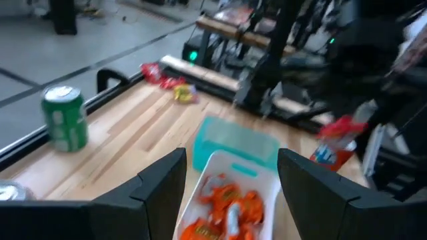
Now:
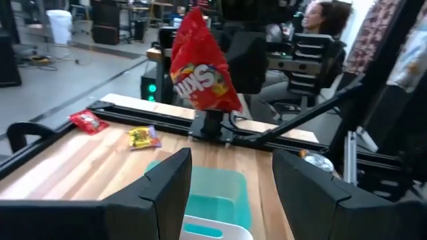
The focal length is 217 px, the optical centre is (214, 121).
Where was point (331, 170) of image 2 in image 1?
[353, 150]
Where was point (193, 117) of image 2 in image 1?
[237, 88]
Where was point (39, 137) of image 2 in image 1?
[119, 82]
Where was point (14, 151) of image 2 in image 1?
[99, 90]
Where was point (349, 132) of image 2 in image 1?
[379, 124]
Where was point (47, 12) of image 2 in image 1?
out of view
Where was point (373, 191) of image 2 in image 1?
[388, 183]
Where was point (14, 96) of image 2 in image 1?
[70, 44]
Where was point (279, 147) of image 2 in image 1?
[310, 127]
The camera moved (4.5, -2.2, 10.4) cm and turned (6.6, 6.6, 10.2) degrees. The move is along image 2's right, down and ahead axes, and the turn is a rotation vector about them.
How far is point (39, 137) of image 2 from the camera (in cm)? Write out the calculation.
Match in image 1: (119, 82)
Lens distortion: small
Corrected for the turn = (119, 82) rotated by (-6.6, -6.6, -10.2) degrees = (85, 126)
Parallax in x = 85 - 39 = 46 px
Pixels from centre = 85 - 214 = -129 px
Depth = (focal length * move right - pixels from centre * move ahead) / parallax = (217 * 4.5 - (-129) * 10.4) / 46 = (976.5 - (-1341.6)) / 46 = 2318.1 / 46 = 50.4 cm
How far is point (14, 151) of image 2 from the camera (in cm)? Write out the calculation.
Match in image 1: (99, 90)
Lens distortion: small
Corrected for the turn = (99, 90) rotated by (-6.6, -6.6, -10.2) degrees = (64, 138)
Parallax in x = 64 - 14 = 50 px
Pixels from centre = 64 - 214 = -150 px
Depth = (focal length * move right - pixels from centre * move ahead) / parallax = (217 * 4.5 - (-150) * 10.4) / 50 = (976.5 - (-1560)) / 50 = 2536.5 / 50 = 50.7 cm
